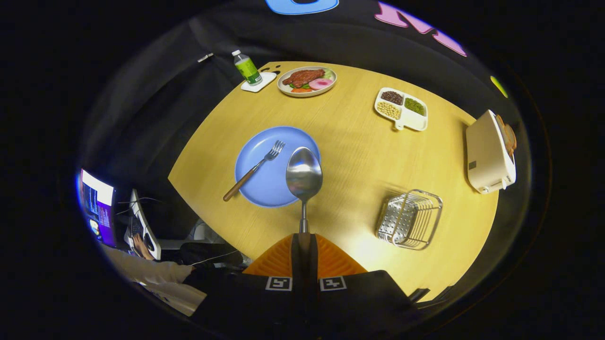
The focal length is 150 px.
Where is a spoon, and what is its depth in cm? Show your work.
Location: (303, 170)
Edges: (289, 190), (319, 190)
Size in pixels = 319 - 289 = 30 px
True size ≈ 3.1 cm
Distance from the camera = focal length * true size / size in pixels = 150 * 3.1 / 30 = 15.5 cm
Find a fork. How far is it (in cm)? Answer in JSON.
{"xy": [278, 145], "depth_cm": 35.9}
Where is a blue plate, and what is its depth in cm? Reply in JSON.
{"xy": [265, 191], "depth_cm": 32.6}
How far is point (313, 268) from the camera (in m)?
0.08
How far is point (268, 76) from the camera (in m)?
0.50
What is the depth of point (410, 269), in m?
0.21
